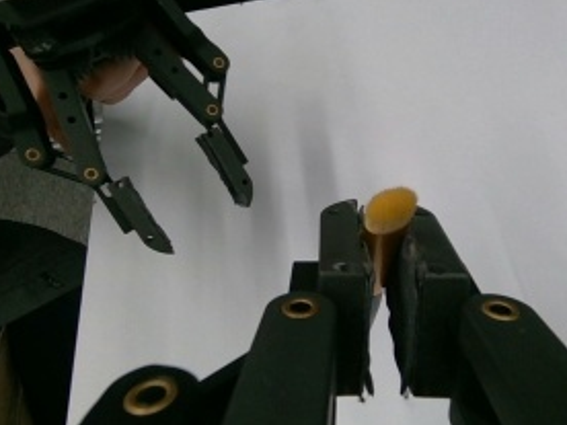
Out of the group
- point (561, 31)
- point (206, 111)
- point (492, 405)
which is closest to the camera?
point (492, 405)

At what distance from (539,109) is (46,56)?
1.055ft

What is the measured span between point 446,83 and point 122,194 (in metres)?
0.271

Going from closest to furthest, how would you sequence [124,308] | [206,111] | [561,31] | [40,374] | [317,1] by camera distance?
1. [206,111]
2. [124,308]
3. [561,31]
4. [40,374]
5. [317,1]

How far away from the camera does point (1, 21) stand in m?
0.185

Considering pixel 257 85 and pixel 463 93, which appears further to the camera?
pixel 257 85

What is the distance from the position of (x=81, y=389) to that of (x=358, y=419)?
0.167 m

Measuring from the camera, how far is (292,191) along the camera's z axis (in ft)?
1.067

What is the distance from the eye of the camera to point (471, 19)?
0.380m

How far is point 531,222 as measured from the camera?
0.280 metres

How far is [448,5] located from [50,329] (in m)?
0.462

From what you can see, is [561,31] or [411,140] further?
[561,31]

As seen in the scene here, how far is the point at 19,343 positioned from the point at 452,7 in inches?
19.03

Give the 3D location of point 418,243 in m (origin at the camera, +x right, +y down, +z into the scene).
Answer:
(0.026, 0.006, 0.083)

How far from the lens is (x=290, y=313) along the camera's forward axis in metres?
0.072

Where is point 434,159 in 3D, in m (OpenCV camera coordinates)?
(0.111, -0.039, 0.318)

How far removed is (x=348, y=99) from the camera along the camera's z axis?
35.9cm

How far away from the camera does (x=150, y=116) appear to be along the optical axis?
38.3 cm

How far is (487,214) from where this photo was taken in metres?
0.289

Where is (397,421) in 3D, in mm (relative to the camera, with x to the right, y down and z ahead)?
(63, 114, 240)

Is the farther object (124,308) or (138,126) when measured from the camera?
(138,126)

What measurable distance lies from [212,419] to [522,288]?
0.832ft

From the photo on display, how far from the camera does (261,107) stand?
0.369m
